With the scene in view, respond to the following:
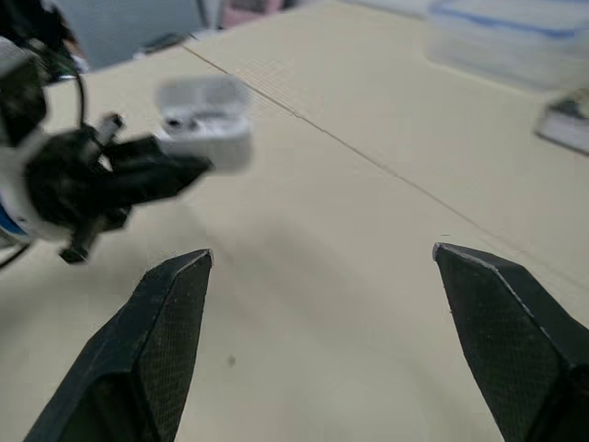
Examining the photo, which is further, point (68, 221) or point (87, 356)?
point (68, 221)

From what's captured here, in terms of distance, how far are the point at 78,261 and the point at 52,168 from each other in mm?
55

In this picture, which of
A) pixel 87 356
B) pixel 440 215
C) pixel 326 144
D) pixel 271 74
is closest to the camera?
pixel 87 356

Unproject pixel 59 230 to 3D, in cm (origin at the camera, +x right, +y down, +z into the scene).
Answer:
(-14.5, 0.4, 22.0)

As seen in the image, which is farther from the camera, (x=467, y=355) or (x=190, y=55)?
(x=190, y=55)

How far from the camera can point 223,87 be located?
0.193 metres

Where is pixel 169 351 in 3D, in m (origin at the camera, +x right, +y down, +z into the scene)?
(-0.024, 0.025, 0.069)

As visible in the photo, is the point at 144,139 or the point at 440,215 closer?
the point at 144,139

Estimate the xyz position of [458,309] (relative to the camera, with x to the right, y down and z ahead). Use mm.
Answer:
(41, 21, 88)

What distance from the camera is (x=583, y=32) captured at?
392mm

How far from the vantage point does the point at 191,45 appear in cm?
71.1

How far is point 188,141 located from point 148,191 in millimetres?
42

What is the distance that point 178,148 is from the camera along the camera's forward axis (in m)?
0.196

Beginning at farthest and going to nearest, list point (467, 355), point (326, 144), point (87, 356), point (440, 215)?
point (326, 144) → point (440, 215) → point (467, 355) → point (87, 356)

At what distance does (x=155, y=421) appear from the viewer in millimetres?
63

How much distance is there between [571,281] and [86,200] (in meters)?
0.334

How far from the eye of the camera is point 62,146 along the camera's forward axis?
0.204 meters

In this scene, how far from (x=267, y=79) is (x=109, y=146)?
1.278ft

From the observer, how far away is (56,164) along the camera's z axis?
0.200 m

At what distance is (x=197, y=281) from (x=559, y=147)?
0.434 meters

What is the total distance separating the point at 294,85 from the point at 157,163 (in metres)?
0.385

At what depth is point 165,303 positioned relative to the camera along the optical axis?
0.069 m

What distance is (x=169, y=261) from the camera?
8.6 centimetres
